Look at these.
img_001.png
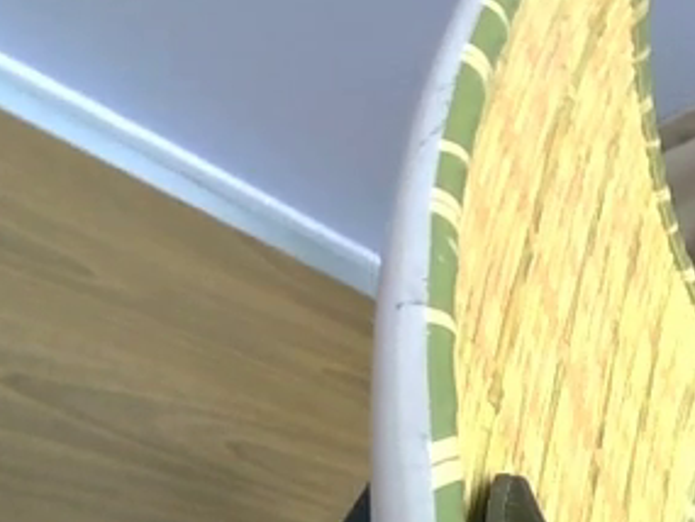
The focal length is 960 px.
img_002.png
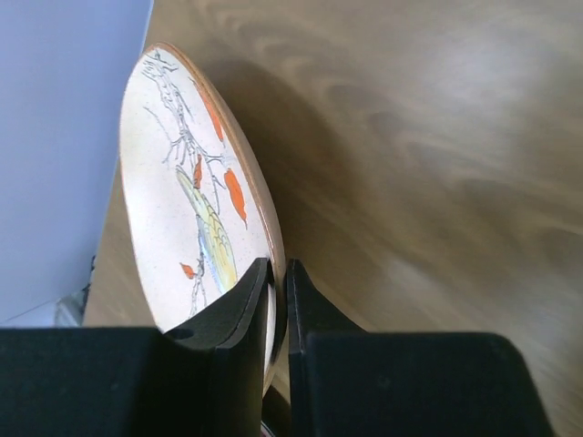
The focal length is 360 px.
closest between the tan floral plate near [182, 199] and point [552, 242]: point [552, 242]
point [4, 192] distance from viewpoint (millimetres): 298
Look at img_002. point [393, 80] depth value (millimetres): 158
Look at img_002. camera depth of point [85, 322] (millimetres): 413
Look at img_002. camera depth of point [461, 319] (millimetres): 166
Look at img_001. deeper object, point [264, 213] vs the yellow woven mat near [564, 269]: point [264, 213]
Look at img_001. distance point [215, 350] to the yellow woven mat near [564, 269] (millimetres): 371
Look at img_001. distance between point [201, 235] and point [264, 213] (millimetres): 60
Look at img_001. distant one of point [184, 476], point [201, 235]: point [201, 235]
